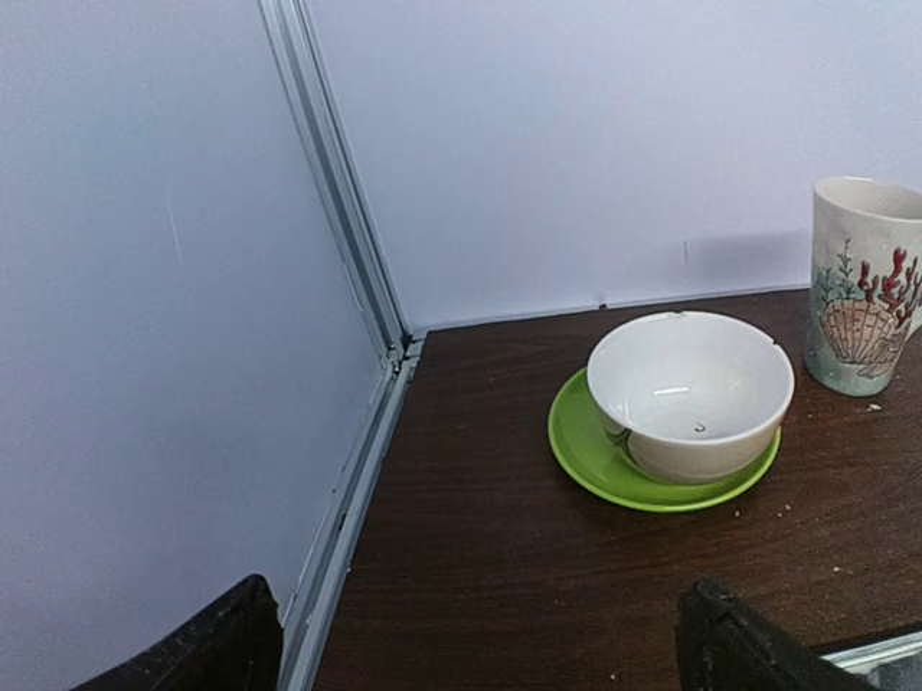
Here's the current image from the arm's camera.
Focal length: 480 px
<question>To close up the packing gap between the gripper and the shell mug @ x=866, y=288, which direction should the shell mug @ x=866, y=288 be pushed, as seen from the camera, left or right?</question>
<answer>left</answer>
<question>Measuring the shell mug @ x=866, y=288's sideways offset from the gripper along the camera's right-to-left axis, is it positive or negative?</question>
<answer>negative</answer>
